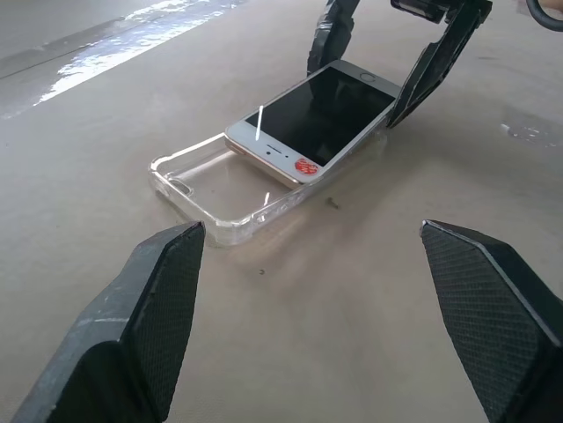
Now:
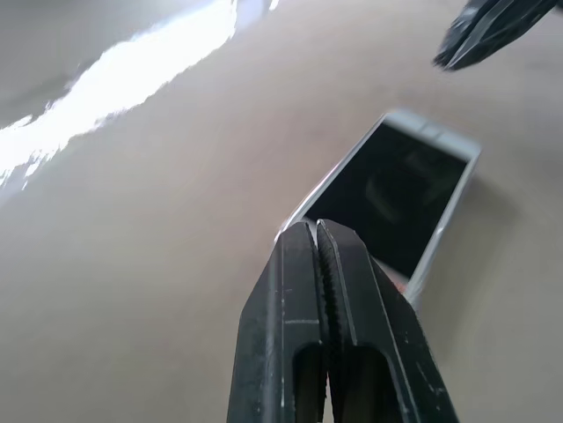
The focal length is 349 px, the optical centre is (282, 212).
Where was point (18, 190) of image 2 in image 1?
out of view
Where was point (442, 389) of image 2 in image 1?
on the gripper
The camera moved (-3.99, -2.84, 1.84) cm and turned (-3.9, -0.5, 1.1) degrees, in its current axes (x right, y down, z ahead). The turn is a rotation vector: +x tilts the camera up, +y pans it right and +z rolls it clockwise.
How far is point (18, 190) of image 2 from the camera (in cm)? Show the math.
Same point in image 1: out of view, so can't triangulate
Estimated depth ≈ 14.0 cm
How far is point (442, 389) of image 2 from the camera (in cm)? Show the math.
Same point in image 1: it moves with the camera, so can't triangulate
Estimated depth ≈ 5.3 cm
